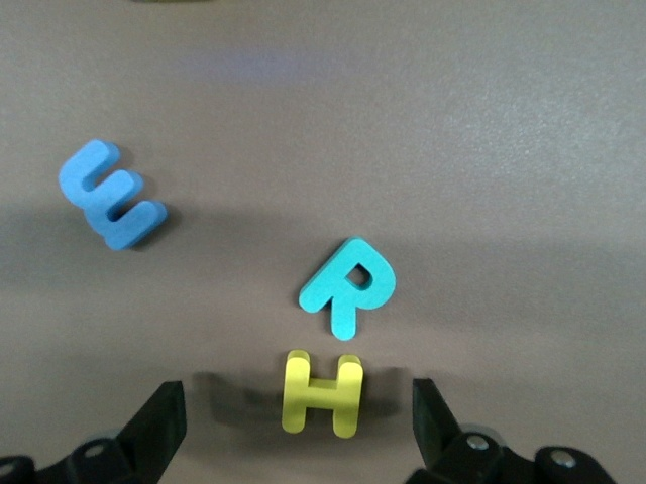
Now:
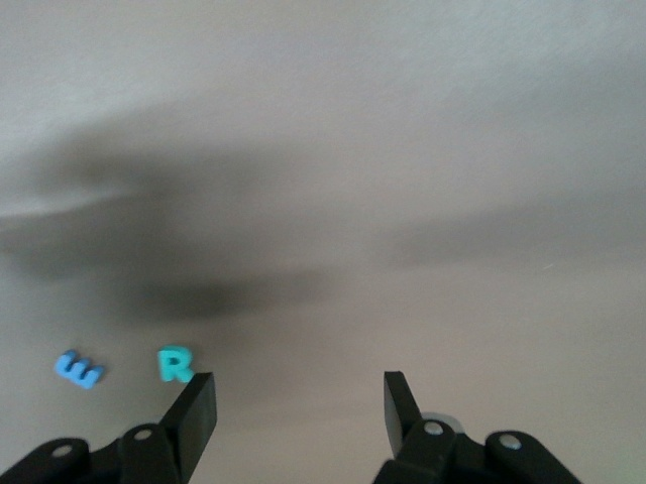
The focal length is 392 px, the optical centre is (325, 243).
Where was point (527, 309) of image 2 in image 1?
out of view
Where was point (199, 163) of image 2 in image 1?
out of view
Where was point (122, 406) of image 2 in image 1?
[167, 327]
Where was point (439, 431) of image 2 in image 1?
on the gripper
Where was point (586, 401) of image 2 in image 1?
out of view
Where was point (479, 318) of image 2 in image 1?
out of view
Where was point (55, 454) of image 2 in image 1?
on the gripper
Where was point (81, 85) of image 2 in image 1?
out of view
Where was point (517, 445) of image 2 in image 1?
on the gripper
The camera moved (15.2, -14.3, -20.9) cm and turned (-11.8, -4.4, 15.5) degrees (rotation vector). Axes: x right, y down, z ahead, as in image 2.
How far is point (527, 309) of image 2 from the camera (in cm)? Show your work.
Same point in image 1: out of view, so can't triangulate
Depth ≈ 32.3 cm
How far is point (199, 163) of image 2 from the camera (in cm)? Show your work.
Same point in image 1: out of view, so can't triangulate
Depth ≈ 29.1 cm
